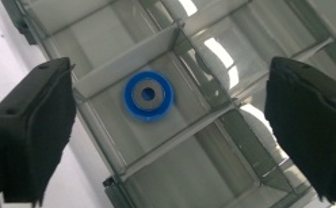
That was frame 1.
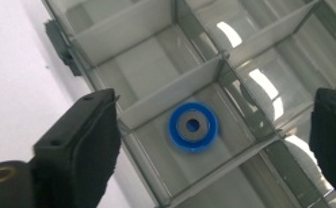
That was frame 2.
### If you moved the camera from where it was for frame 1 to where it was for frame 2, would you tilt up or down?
Up

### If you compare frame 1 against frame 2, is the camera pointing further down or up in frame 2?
Up

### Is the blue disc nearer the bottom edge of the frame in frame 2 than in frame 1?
Yes

